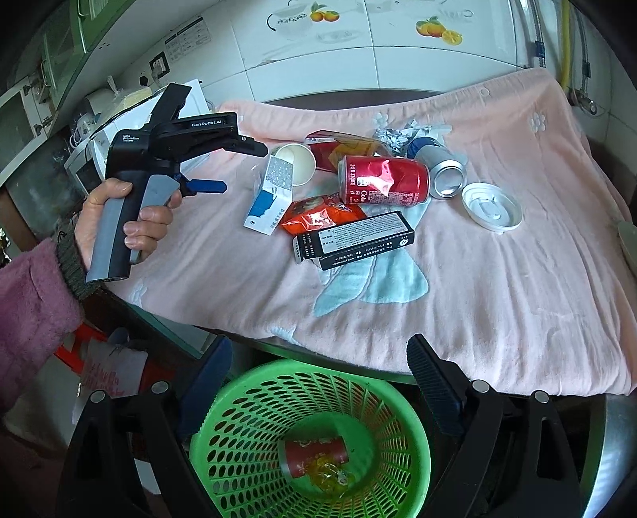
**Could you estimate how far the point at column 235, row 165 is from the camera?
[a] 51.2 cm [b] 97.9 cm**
[a]

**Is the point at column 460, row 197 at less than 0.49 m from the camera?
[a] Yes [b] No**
[a]

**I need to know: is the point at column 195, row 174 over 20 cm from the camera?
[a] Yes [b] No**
[a]

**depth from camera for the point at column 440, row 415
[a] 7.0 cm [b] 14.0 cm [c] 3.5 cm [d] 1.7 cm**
[a]

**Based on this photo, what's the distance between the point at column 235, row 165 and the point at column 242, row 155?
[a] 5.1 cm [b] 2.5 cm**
[a]

